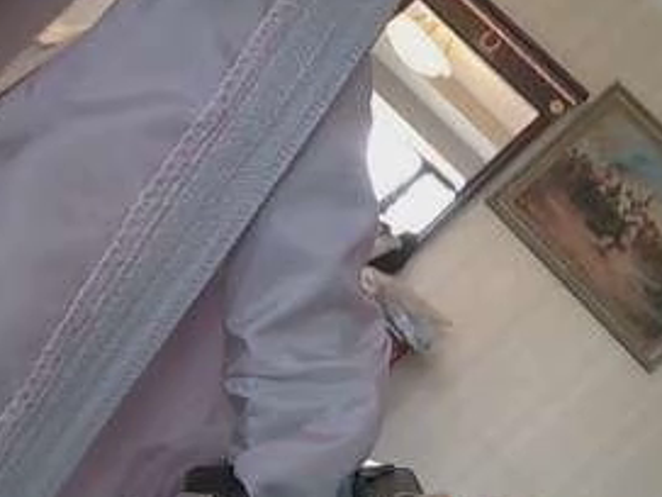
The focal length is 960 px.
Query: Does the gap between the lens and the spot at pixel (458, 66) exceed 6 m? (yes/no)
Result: No
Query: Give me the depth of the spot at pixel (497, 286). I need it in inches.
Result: About 136.4 in from the camera.
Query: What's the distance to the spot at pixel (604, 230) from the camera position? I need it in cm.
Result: The spot at pixel (604, 230) sits about 342.7 cm away.
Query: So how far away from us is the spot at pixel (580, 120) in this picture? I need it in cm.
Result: 346.5 cm from the camera.
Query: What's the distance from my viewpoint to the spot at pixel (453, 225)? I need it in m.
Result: Close to 3.498 m.
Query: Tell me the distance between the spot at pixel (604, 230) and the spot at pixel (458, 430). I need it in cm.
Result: The distance is about 87.1 cm.
